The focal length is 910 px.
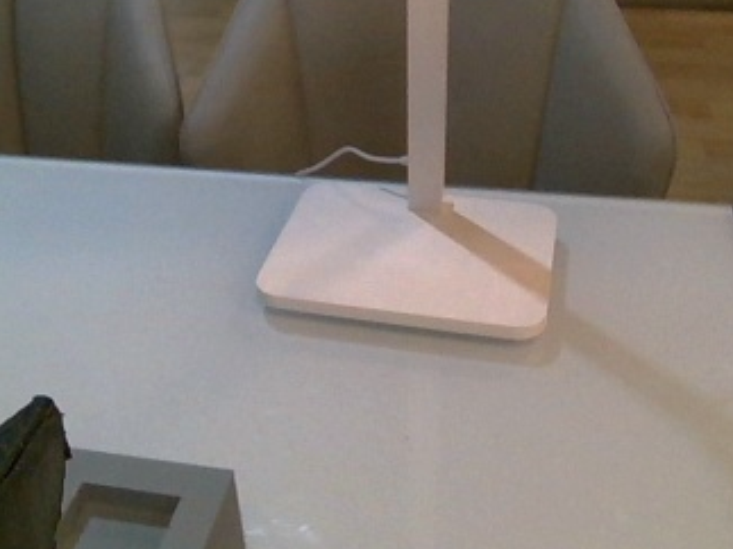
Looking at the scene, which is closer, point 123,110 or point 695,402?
point 695,402

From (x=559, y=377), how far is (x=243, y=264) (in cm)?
27.2

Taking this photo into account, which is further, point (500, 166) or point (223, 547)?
point (500, 166)

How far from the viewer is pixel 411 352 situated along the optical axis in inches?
25.63

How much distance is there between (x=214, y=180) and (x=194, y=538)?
0.49m

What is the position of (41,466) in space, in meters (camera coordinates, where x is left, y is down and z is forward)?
(0.033, 0.020, 0.093)

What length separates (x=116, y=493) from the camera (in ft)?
1.40

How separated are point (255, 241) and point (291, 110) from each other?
22.1 cm

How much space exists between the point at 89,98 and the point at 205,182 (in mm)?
242

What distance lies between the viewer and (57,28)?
0.99 meters

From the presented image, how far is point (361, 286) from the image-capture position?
66.5 cm

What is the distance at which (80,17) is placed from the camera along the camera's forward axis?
0.98 metres

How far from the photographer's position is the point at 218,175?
0.85 meters

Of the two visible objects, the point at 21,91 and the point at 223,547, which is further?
the point at 21,91

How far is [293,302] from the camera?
2.165 ft

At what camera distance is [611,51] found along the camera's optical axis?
87.1cm

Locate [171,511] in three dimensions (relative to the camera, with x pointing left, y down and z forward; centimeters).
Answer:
(9.1, 11.0, 42.3)
